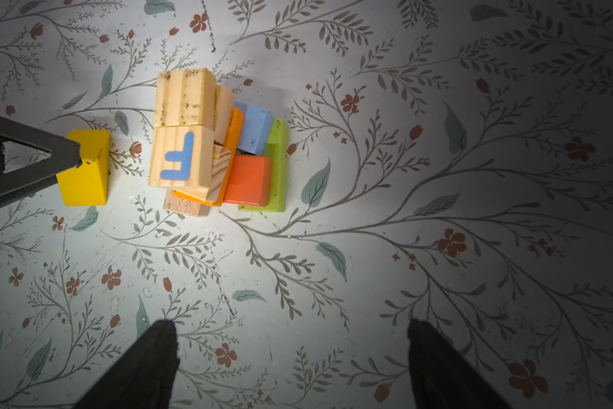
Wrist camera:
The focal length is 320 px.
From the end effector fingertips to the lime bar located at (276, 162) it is 5 inches.
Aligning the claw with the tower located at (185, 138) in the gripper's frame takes 2 inches left and 1 inch up.
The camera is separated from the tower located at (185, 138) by 6 inches.
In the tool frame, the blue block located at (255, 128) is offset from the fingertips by 1 inch left, 0 inches up and 5 inches forward.
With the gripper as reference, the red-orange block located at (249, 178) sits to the left.
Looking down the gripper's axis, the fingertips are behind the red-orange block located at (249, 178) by 4 inches.
